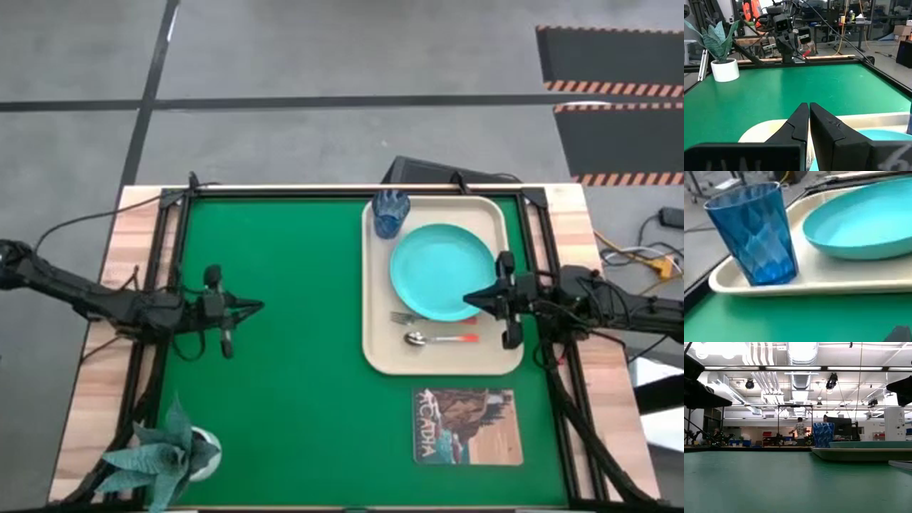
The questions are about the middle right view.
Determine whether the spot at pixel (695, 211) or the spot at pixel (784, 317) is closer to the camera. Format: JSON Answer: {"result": "spot at pixel (784, 317)"}
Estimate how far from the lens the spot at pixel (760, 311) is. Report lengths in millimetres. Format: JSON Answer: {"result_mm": 417}
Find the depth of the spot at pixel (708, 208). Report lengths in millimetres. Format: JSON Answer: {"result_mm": 427}
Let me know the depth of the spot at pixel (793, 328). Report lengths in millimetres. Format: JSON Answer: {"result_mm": 369}
